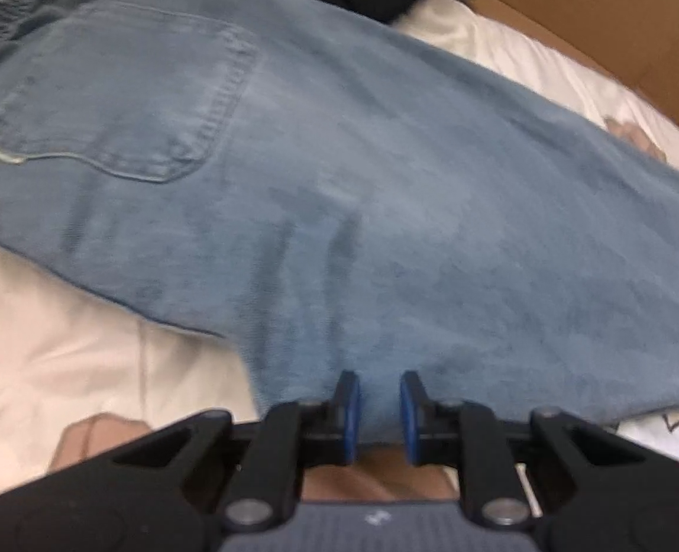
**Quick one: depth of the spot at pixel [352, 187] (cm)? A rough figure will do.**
24 centimeters

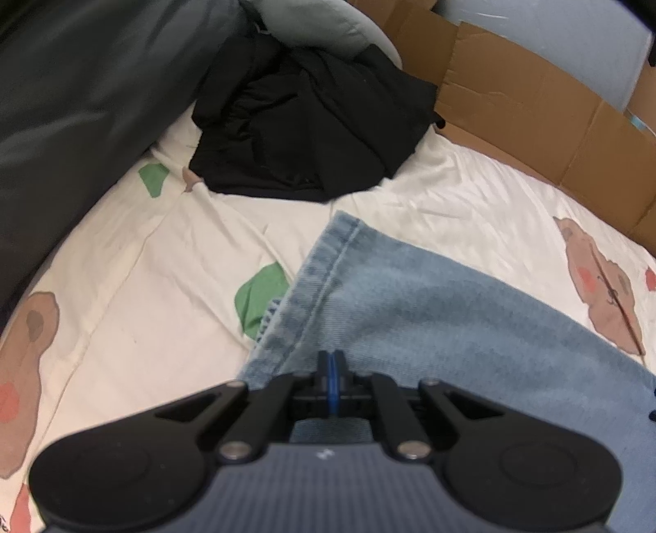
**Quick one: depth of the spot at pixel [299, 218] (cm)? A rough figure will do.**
25 centimeters

